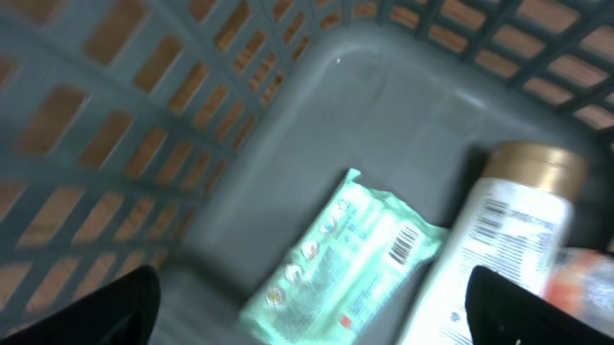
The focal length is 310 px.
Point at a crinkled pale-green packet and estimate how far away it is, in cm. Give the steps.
Pixel: (366, 243)
Opposite edges: (298, 243), (381, 307)
Size in the image = sqrt((381 - 298)^2 + (307 - 243)^2) = 105 px
Actual size ≈ 6.7 cm
Depth = focal length * actual size / size in the image = 310 * 6.7 / 105 = 19.8 cm
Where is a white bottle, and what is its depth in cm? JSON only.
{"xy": [516, 214], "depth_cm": 17.0}
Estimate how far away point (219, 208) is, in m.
0.23
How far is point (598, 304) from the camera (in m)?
0.15
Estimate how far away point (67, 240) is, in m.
0.14
